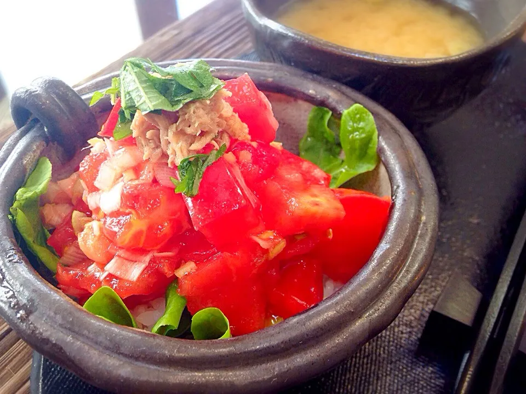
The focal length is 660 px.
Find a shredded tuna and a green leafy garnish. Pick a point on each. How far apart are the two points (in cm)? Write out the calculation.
Shredded tuna: pixel (188, 129), depth ~ 21.8 cm
Green leafy garnish: pixel (32, 213), depth ~ 23.8 cm
Difference across the image ~ 6.5 cm
Depth difference = 23.8 - 21.8 = 2.0 cm
Straight-line distance = sqrt(difference across the image**2 + depth difference**2) = sqrt(6.5**2 + 2.0**2) = 6.8 cm
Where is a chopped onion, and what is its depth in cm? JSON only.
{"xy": [125, 268], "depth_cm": 22.1}
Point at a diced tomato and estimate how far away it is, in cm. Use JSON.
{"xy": [120, 286], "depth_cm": 21.9}
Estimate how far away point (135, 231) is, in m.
0.217
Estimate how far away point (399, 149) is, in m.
0.256
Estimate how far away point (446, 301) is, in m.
0.254
